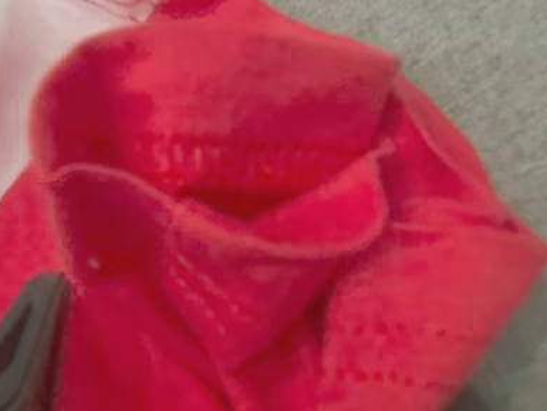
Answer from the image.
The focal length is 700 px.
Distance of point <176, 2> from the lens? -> 13.0 centimeters
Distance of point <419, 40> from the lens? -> 11.7 centimeters
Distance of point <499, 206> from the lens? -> 9.2 centimeters
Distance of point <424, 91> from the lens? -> 11.1 centimeters
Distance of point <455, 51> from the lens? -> 11.2 centimeters
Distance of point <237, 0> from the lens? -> 12.8 centimeters
